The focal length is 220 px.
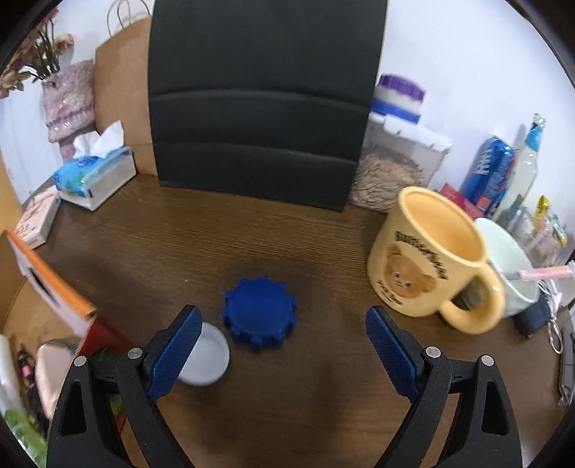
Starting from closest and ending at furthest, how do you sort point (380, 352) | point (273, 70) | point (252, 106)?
point (380, 352) < point (273, 70) < point (252, 106)

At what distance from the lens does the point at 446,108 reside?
0.222 metres

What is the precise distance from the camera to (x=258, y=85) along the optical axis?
17.4 centimetres

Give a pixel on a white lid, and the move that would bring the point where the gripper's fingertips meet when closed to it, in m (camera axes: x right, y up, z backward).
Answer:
(206, 354), offset (-0.048, -0.030, 0.013)

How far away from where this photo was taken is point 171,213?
0.747ft

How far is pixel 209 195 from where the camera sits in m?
0.256

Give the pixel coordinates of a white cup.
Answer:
[510,266]

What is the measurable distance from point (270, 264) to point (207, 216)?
0.301 feet

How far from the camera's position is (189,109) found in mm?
193

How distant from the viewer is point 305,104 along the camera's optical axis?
0.597 ft

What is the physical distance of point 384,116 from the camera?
0.179 meters

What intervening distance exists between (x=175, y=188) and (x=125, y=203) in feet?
0.242

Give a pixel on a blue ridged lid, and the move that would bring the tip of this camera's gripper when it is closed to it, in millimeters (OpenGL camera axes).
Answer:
[259,317], offset (-17, -11, -9)

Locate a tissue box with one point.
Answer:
(93, 176)

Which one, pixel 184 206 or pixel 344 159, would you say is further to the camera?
pixel 184 206

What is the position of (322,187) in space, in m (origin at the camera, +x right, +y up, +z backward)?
(0.043, 0.063, -0.239)

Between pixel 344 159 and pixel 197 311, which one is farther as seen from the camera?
pixel 344 159

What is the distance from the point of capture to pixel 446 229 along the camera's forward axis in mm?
169

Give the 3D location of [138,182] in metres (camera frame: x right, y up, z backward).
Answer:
(-0.216, 0.091, -0.268)

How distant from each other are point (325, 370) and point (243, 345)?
0.059m

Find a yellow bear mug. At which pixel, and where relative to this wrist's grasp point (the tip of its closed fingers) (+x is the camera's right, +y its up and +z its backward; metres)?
(427, 259), offset (0.096, 0.026, 0.002)

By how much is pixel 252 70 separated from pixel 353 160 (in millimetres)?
138
